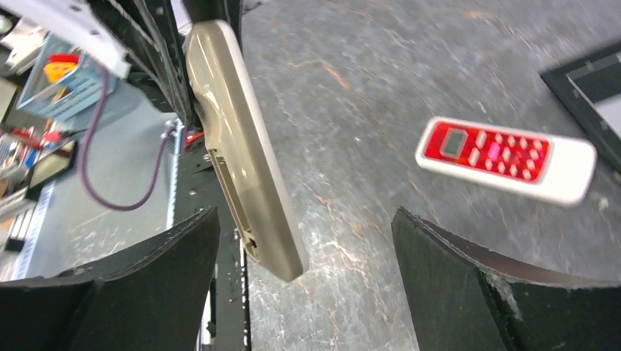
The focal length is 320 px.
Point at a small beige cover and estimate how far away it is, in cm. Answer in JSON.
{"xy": [238, 144], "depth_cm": 14.0}
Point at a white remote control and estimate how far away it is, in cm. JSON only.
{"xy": [537, 164], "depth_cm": 25.7}
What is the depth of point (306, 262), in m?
0.159
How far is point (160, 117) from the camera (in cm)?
57.1
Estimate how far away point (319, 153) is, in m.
0.383
